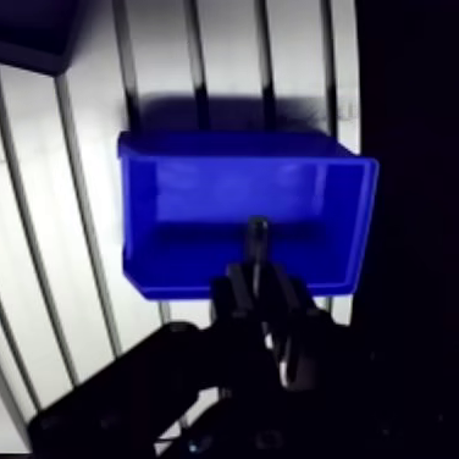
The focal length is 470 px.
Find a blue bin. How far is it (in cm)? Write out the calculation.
Location: (208, 178)
Edge pixels: (124, 217), (372, 210)
Apparent span = sqrt((372 - 124)**2 + (217 - 210)**2) = 248 px
Actual span ~ 17.3 cm
Depth = focal length * actual span / apparent span = 470 * 17.3 / 248 = 32.8 cm
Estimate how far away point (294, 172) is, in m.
0.359
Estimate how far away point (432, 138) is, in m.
1.300
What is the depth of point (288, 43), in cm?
31.5
